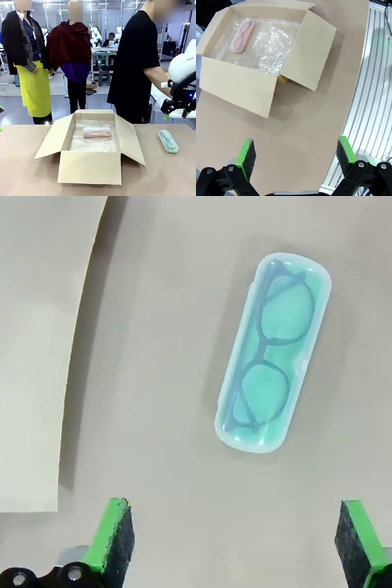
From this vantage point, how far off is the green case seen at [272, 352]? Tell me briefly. 29.0 cm.
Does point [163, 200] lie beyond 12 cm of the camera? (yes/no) yes
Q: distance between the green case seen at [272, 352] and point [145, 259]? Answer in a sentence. The distance is about 13.1 cm.
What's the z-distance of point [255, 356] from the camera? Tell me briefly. Approximately 29.2 cm.
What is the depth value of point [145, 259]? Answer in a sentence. It's roughly 29.6 cm from the lens.
